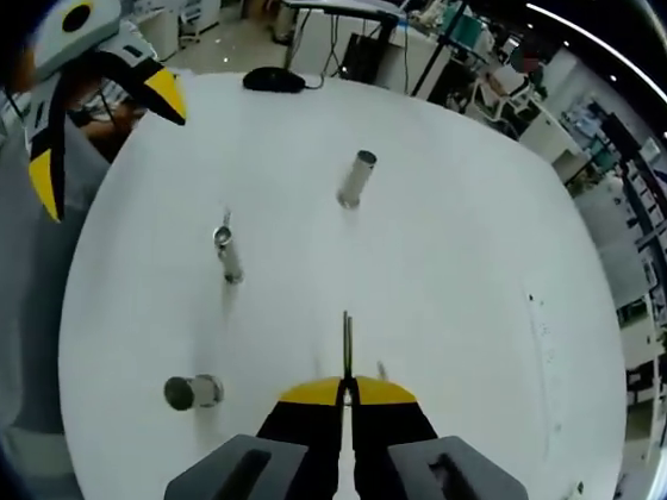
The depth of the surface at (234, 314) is 0.19 m.
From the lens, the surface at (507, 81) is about 1.31 m away.
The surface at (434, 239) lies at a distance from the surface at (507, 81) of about 2.13 m.
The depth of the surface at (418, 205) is 0.30 m.
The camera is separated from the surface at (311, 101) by 0.37 m.
